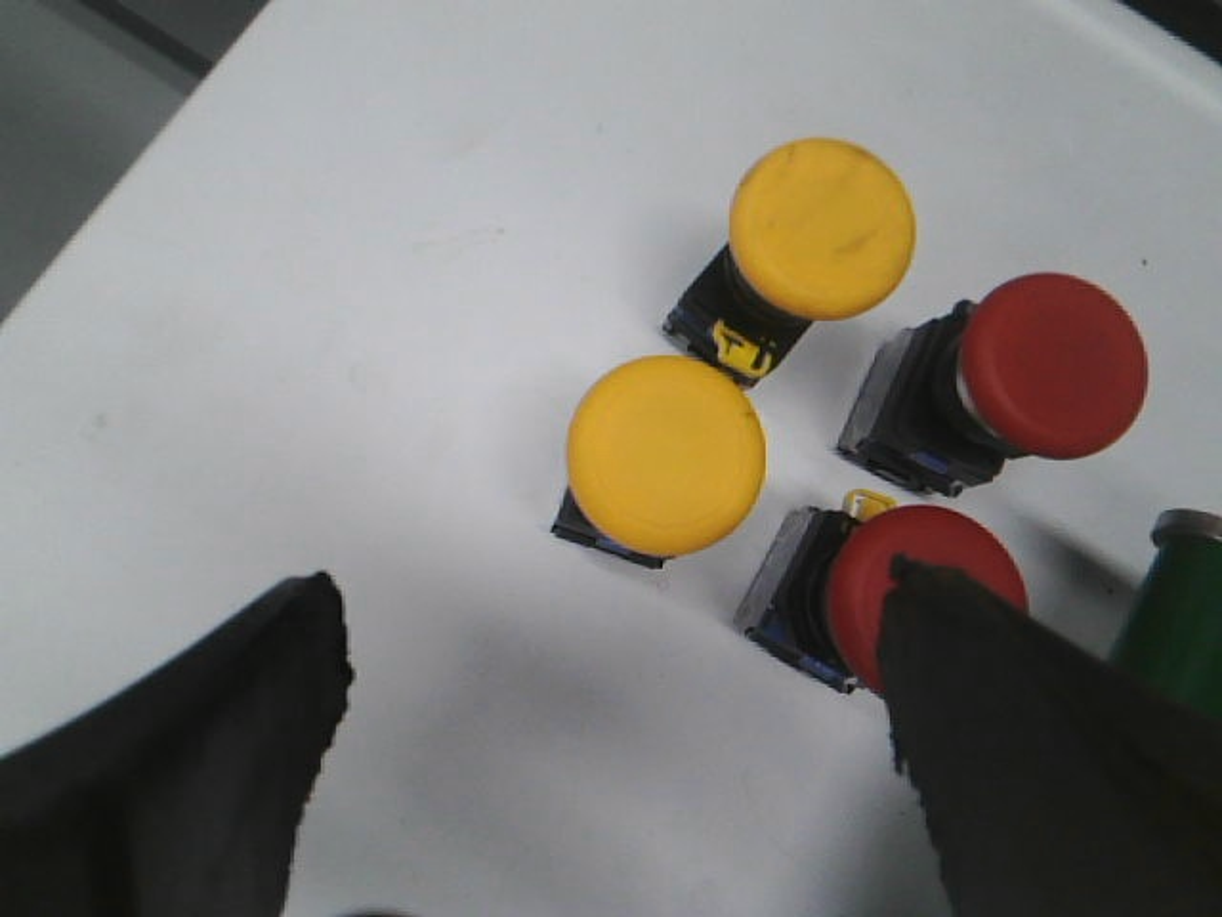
open gripper how much for the red-capped button at 1051,354 in millimeters?
38
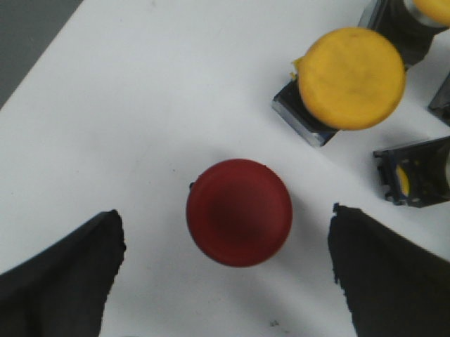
open gripper how much for the red button at 240,206 in millimeters?
38
